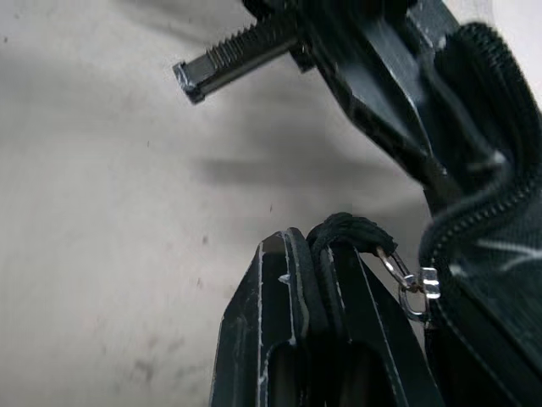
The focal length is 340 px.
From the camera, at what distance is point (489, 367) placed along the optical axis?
6.1 cm

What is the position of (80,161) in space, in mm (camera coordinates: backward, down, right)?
(-129, -16, -72)

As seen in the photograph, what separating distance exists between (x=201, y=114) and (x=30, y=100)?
68mm

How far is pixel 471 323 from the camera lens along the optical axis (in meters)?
0.066

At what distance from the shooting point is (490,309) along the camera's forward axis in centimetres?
6.4

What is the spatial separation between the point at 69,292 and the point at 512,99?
5.28 inches

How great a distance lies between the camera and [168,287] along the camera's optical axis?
12.3 cm

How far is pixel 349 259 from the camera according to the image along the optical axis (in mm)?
75

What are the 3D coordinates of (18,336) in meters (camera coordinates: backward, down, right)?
(-0.104, 0.042, -0.078)

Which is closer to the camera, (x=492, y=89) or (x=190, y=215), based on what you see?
(x=492, y=89)

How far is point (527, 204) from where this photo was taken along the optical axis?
0.213 feet

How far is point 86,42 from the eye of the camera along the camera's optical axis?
5.86 inches

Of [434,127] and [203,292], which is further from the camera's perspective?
[203,292]

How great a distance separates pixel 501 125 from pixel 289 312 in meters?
0.057

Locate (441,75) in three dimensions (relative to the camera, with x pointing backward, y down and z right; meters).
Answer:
(-0.074, -0.029, 0.039)

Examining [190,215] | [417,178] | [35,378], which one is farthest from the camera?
[190,215]

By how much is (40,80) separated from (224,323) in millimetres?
133

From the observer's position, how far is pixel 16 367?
0.101 metres

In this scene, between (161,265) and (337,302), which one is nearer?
(337,302)

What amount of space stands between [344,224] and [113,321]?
8.4 cm

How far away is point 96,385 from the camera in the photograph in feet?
0.348

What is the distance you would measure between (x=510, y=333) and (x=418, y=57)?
0.200 ft

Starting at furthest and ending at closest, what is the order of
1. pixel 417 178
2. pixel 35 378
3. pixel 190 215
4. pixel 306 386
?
1. pixel 190 215
2. pixel 35 378
3. pixel 417 178
4. pixel 306 386
